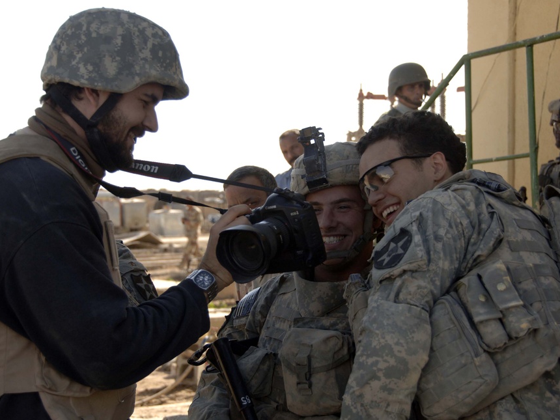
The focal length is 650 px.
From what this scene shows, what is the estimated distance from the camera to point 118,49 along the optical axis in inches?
84.8

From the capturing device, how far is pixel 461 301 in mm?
1832

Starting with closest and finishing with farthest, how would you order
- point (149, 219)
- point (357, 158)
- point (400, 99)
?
point (357, 158) < point (400, 99) < point (149, 219)

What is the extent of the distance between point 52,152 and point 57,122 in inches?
6.6

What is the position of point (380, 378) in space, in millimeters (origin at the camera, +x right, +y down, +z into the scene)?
(272, 454, 1744)

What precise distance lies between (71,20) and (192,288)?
1004mm

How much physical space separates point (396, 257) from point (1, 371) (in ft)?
3.87

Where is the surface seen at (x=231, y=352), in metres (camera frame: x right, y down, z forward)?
(-0.19, 0.55, 2.49)

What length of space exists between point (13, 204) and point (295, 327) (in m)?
1.19

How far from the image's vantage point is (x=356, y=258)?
2904 millimetres

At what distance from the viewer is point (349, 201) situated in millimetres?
2893

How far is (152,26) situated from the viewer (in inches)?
89.7

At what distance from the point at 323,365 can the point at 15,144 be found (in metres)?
1.26

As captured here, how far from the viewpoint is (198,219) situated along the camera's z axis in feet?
70.7

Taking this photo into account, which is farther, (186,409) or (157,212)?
(157,212)

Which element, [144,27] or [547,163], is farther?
[547,163]

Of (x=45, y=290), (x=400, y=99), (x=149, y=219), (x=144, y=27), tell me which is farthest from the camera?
(x=149, y=219)

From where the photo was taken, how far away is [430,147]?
94.0 inches

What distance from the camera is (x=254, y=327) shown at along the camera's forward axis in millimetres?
2942

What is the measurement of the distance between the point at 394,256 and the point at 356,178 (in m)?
1.02

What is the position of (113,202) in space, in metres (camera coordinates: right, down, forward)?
(-8.60, -0.40, 33.41)

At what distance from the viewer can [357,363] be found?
1792 mm

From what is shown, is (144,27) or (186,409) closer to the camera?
(144,27)
